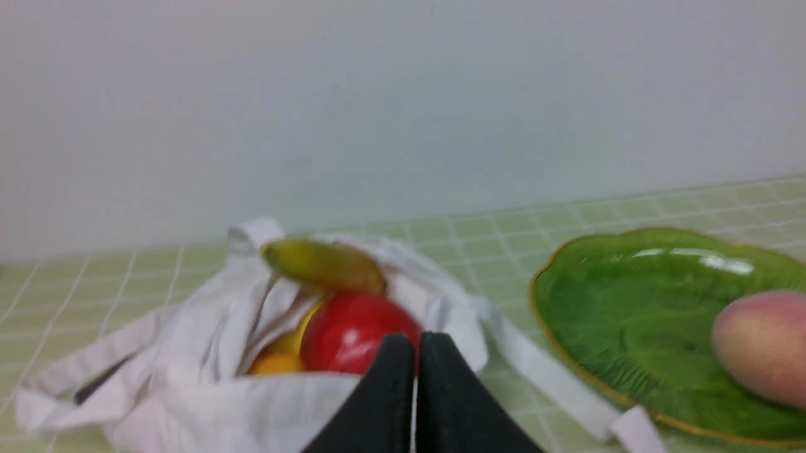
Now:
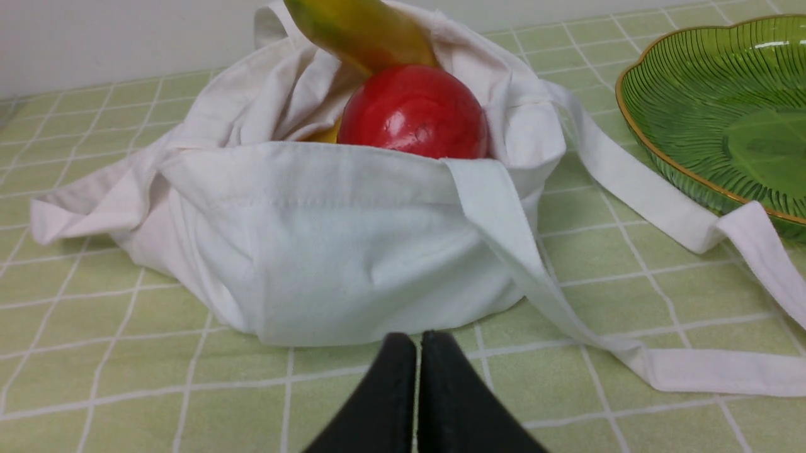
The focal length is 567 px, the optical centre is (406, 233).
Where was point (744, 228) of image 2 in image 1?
[631, 432]
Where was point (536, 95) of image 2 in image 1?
[463, 310]
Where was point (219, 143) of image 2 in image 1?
[201, 359]
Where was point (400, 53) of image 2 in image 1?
[355, 279]
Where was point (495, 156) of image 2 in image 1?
hidden
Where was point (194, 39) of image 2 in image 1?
[171, 219]
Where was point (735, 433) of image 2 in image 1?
out of view
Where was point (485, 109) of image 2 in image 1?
[422, 325]
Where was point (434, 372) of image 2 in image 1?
on the gripper
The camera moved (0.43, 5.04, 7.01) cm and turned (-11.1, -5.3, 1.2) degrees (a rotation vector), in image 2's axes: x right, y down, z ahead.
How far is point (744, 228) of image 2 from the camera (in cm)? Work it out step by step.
In image 1: (631, 432)
Lens distortion: small
Corrected for the turn = (631, 432) rotated by (11.1, 5.3, -1.2) degrees = (685, 315)
Parallax in y = 315 − 228 = 87 px
Pixels from centre = 315 − 233 = 82 px
Depth = (focal length × move down − pixels from centre × move ahead) ÷ parallax = (567 × 5.04 − 82 × 7.01) ÷ 87 = (2857.68 − 574.82) ÷ 87 = 2282.86 ÷ 87 = 26.2 cm
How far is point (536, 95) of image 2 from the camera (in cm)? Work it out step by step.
In image 1: (463, 310)
Lens distortion: small
Corrected for the turn = (463, 310) rotated by (11.1, 5.3, -1.2) degrees = (517, 198)
Parallax in y = 198 − 95 = 103 px
Pixels from centre = 198 − 233 = -35 px
Depth = (focal length × move down − pixels from centre × move ahead) ÷ parallax = (567 × 5.04 − (-35) × 7.01) ÷ 103 = (2857.68 − (-245.35)) ÷ 103 = 3103.03 ÷ 103 = 30.1 cm
